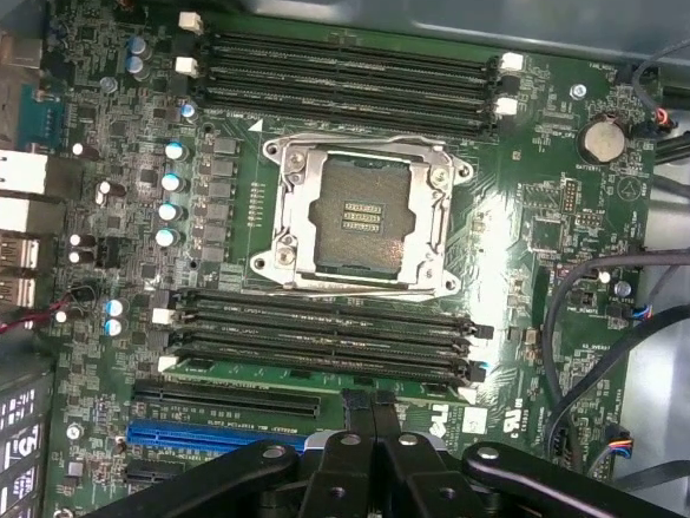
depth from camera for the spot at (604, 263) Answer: 20.6 centimeters or so.
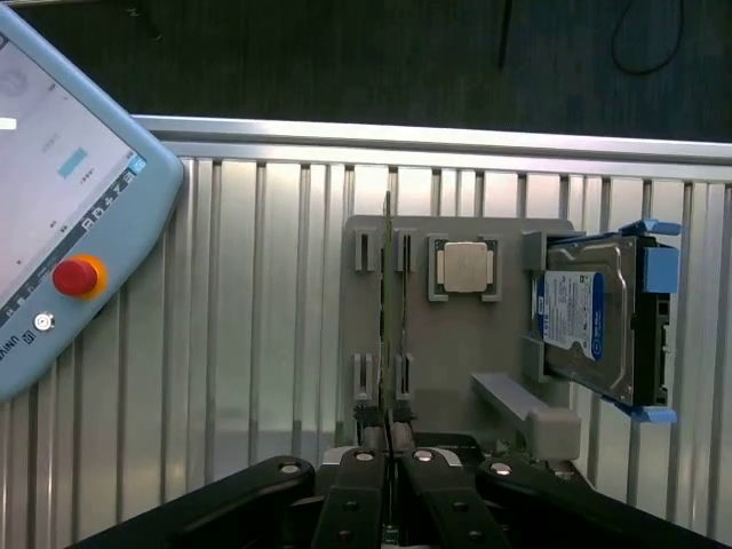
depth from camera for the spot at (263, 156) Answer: 40.6 centimeters or so.
